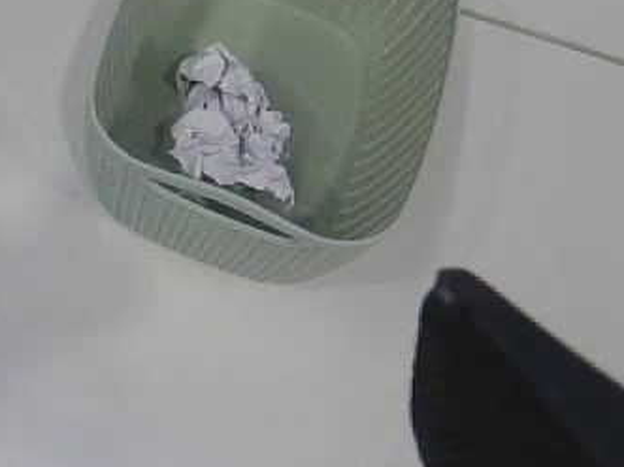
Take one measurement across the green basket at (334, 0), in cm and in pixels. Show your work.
Actual size ≈ 15.7 cm
Edges: (120, 7), (432, 121)
Size in pixels = sqrt((432 - 120)^2 + (121 - 7)^2) = 332 px
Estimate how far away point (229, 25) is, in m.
0.541
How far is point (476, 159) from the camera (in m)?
0.526
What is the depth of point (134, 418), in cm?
41.9
